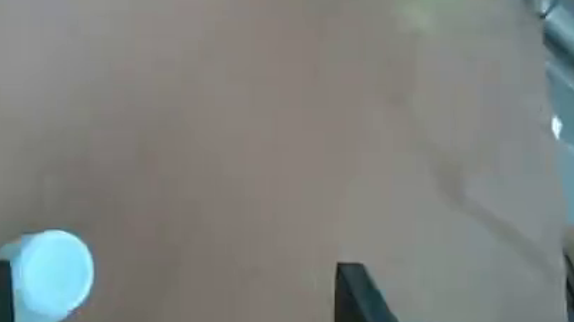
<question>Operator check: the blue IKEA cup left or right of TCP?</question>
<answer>left</answer>
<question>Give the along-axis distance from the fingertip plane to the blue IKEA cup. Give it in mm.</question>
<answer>203 millimeters</answer>
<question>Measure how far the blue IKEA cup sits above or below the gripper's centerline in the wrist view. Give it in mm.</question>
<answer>104 millimeters down</answer>
